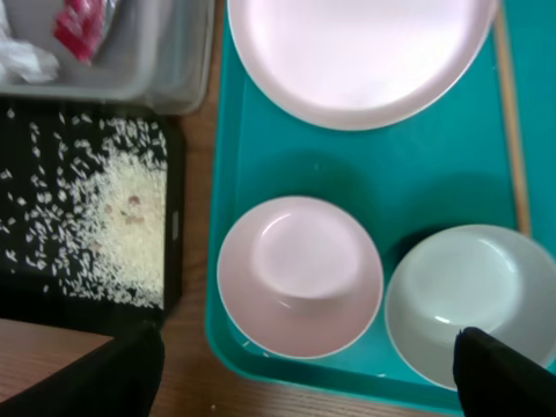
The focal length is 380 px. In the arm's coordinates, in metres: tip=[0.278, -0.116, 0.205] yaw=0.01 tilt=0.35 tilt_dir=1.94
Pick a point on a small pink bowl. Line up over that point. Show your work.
Small pink bowl: at (300, 276)
Where the gripper would land: (341, 223)
Gap right in the picture: about -0.033 m
Gap up in the picture: about -0.049 m
Picture right, in the arm's axes = (cos(yaw), sin(yaw)) = (cos(0.01), sin(0.01)) = (1.000, 0.010)
Picture up, in the arm's axes = (-sin(yaw), cos(yaw)) = (-0.010, 1.000)
Move = gap right * picture right + gap up * picture up = -0.033 * (1.000, 0.010) + (-0.049) * (-0.010, 1.000) = (-0.033, -0.049) m
New position = tip + move = (0.278, -0.116) + (-0.033, -0.049) = (0.245, -0.165) m
Distance to move = sqrt((-0.033)^2 + (-0.049)^2) = 0.059 m
Lined up before moving (within 0.02 m)? 0.059 >= 0.02, so no
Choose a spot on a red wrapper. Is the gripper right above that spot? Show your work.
Red wrapper: at (83, 19)
Where the gripper would land: (341, 223)
Gap right in the picture: about -0.195 m
Gap up in the picture: about 0.151 m
Picture right, in the arm's axes = (cos(yaw), sin(yaw)) = (cos(0.01), sin(0.01)) = (1.000, 0.010)
Picture up, in the arm's axes = (-sin(yaw), cos(yaw)) = (-0.010, 1.000)
Move = gap right * picture right + gap up * picture up = -0.195 * (1.000, 0.010) + 0.151 * (-0.010, 1.000) = (-0.197, 0.149) m
New position = tip + move = (0.278, -0.116) + (-0.197, 0.149) = (0.081, 0.033) m
Distance to move = sqrt((-0.197)^2 + 0.149^2) = 0.247 m
Lined up (within 0.02 m)? 0.247 >= 0.02, so no
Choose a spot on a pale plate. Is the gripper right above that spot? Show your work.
Pale plate: at (353, 61)
Where the gripper would land: (341, 223)
Gap right in the picture: about 0.006 m
Gap up in the picture: about 0.120 m
Picture right, in the arm's axes = (cos(yaw), sin(yaw)) = (cos(0.01), sin(0.01)) = (1.000, 0.010)
Picture up, in the arm's axes = (-sin(yaw), cos(yaw)) = (-0.010, 1.000)
Move = gap right * picture right + gap up * picture up = 0.006 * (1.000, 0.010) + 0.120 * (-0.010, 1.000) = (0.005, 0.120) m
New position = tip + move = (0.278, -0.116) + (0.005, 0.120) = (0.283, 0.004) m
Distance to move = sqrt(0.005^2 + 0.120^2) = 0.120 m
Lined up (within 0.02 m)? 0.120 >= 0.02, so no
